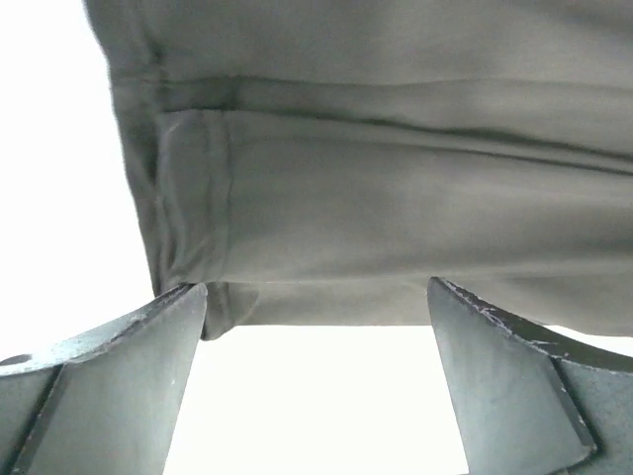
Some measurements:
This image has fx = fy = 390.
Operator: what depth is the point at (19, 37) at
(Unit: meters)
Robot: 0.112 m
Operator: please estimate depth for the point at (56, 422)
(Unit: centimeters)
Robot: 6.5 cm
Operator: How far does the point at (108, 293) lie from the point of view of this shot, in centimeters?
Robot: 18.5 cm
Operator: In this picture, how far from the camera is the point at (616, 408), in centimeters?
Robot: 5.6 cm
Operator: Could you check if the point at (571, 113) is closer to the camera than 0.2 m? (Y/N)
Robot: Y
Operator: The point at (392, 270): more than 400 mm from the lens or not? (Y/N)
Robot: N
